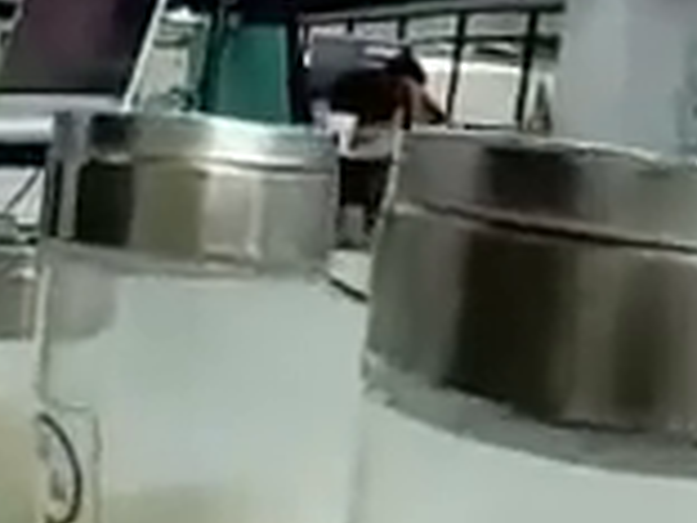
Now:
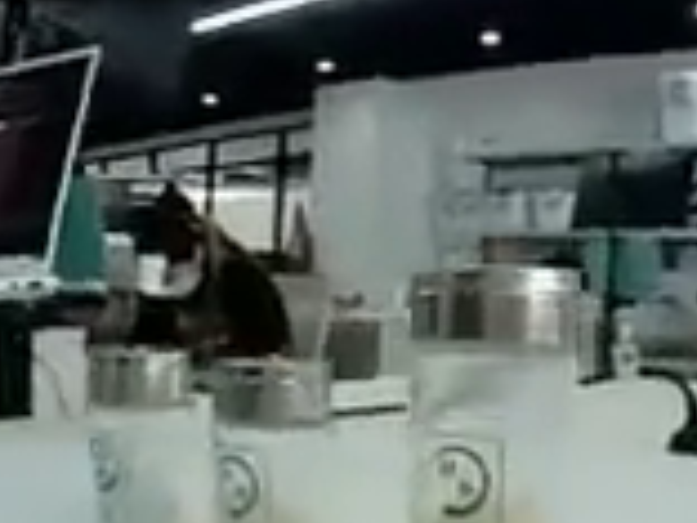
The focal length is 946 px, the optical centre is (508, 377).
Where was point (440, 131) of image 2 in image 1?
[693, 29]
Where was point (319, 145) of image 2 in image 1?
[568, 29]
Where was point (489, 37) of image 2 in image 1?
out of view
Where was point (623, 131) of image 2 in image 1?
out of view
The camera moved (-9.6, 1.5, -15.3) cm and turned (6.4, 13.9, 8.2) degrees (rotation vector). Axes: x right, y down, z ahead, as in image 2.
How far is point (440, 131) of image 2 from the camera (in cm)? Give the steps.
Same point in image 1: (693, 29)
Lens distortion: too large to triangulate
Depth by eye ~ 643.8 cm
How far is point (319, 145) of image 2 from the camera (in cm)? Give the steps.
Same point in image 1: (568, 29)
Lens distortion: too large to triangulate
Depth by eye ~ 610.4 cm
